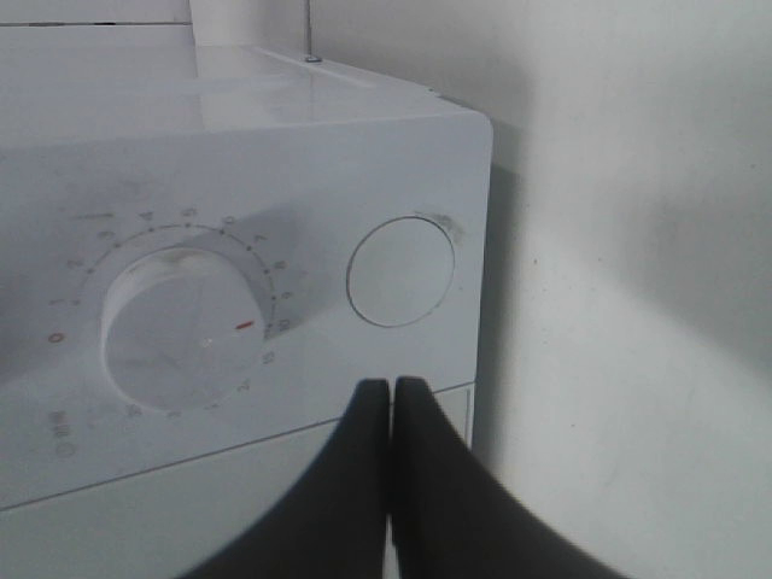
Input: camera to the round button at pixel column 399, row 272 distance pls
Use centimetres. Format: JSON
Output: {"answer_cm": 18.1}
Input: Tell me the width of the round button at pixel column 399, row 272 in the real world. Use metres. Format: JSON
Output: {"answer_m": 0.036}
